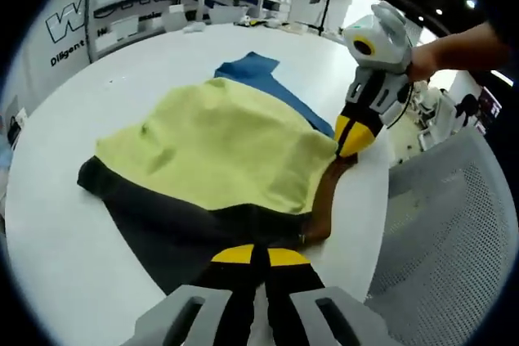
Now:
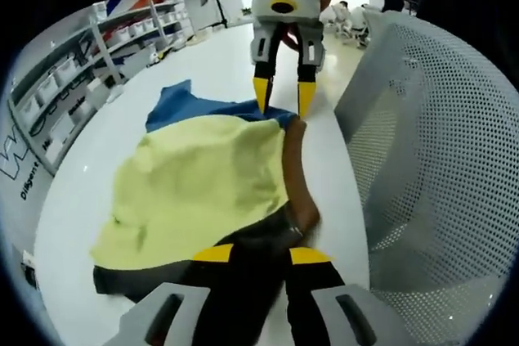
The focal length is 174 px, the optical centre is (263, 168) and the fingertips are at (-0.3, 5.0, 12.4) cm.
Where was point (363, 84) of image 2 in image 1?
[419, 166]
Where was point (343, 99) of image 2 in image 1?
[398, 166]
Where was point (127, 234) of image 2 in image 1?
[148, 148]
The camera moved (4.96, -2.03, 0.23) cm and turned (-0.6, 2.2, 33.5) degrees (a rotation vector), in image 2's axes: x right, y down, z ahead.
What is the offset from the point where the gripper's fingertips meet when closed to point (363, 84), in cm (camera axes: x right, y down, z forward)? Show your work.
Match in image 1: (419, 166)
Lens distortion: too large to triangulate
Depth ≈ 16.8 cm
Right of the camera ≈ 12.1 cm
Down from the camera ≈ -10.2 cm
Offset = (right, down, depth) − fingertips = (12.1, -10.2, 16.8) − (-0.3, 5.0, 12.4) = (12.4, -15.2, 4.4) cm
Would closing now pinch that exact spot? no
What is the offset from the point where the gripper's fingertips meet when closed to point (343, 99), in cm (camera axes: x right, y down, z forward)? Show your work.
Match in image 1: (398, 166)
Lens distortion: too large to triangulate
Depth ≈ 20.5 cm
Right of the camera ≈ 10.9 cm
Down from the camera ≈ -9.4 cm
Offset = (right, down, depth) − fingertips = (10.9, -9.4, 20.5) − (-0.3, 5.0, 12.4) = (11.2, -14.4, 8.1) cm
Would closing now pinch that exact spot? no
